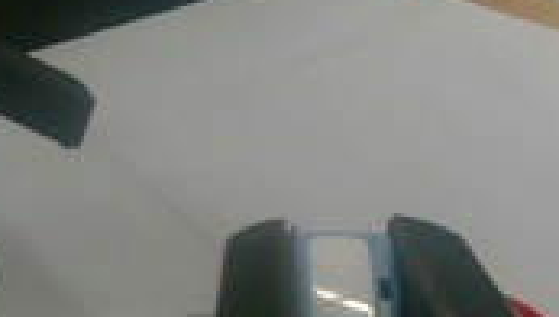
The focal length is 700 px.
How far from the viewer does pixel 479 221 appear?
0.303 meters

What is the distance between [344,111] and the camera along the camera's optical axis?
0.400 metres

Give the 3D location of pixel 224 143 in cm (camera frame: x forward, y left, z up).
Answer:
(38.0, 2.9, 0.7)

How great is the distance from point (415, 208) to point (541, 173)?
66mm

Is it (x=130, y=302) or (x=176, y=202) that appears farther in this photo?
(x=176, y=202)

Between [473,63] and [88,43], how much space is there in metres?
0.267

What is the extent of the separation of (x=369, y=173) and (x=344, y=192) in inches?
0.82

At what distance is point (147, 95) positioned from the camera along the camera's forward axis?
0.437 meters

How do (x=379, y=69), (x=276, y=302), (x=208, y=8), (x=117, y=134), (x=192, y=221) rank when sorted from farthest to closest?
(x=208, y=8), (x=379, y=69), (x=117, y=134), (x=192, y=221), (x=276, y=302)

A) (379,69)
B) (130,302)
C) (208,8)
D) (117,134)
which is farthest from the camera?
(208,8)

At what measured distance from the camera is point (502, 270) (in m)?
0.275

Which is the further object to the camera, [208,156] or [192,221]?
[208,156]

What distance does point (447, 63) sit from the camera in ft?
1.458

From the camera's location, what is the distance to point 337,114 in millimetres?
398

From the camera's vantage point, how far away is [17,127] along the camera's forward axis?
0.409 m

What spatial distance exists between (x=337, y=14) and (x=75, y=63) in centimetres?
18.9

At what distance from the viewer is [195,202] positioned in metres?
0.333

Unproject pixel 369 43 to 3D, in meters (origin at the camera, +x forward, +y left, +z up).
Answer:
(0.480, -0.060, 0.075)

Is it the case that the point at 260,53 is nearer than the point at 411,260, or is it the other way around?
the point at 411,260

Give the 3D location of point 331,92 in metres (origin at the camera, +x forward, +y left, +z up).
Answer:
(0.422, -0.031, 0.038)

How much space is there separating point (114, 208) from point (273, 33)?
0.217 m

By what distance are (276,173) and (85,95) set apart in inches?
4.95

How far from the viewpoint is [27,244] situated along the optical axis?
315mm
